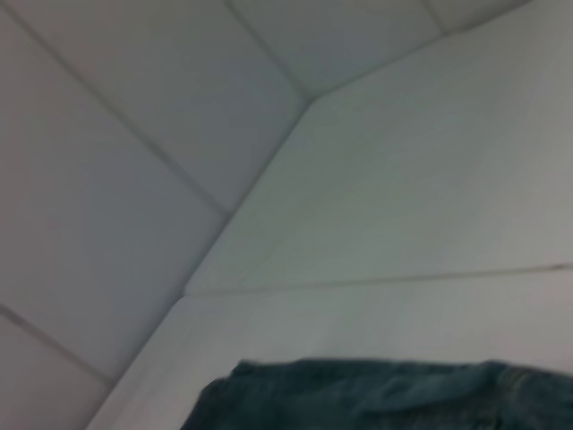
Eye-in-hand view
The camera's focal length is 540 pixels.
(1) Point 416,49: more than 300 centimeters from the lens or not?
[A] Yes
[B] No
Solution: [B]
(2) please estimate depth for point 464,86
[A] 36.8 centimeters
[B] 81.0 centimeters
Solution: [B]
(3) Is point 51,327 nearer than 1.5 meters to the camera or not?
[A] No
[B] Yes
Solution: [B]
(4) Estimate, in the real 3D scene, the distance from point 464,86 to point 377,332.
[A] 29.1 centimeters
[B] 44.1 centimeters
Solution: [B]
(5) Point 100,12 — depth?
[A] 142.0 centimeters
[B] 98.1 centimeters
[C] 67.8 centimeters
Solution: [B]
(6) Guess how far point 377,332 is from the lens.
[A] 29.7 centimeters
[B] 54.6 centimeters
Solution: [B]
